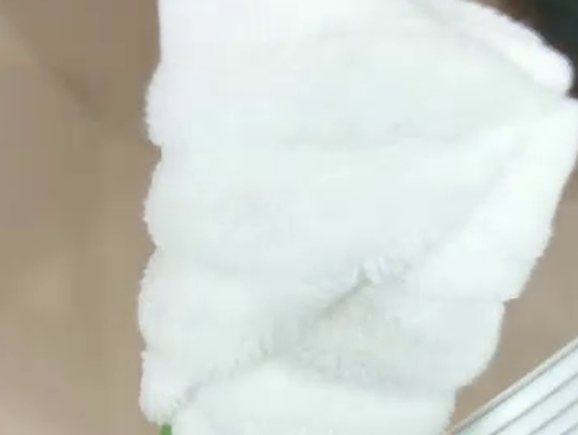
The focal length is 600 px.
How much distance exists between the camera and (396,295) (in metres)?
0.087

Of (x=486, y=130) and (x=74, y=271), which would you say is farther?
(x=74, y=271)

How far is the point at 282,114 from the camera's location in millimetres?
84

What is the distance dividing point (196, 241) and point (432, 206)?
3.6cm

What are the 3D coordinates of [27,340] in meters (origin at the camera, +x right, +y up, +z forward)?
(-0.132, -0.061, 0.277)

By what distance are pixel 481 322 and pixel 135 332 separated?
22.0cm

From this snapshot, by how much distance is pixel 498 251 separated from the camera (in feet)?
0.282

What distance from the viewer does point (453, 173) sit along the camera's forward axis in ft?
0.269

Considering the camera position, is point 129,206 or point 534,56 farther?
point 129,206

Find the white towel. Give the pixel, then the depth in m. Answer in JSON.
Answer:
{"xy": [336, 304], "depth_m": 0.088}

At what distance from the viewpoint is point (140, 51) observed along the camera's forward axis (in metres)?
0.240

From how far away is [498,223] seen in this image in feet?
0.278

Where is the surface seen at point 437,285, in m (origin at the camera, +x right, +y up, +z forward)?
(0.022, -0.010, 0.087)

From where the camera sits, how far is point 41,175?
0.827 feet

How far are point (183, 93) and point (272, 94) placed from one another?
0.015 m

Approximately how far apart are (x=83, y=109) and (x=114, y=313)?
99 mm

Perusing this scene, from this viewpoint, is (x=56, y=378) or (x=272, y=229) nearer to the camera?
(x=272, y=229)

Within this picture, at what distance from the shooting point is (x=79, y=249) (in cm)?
26.5
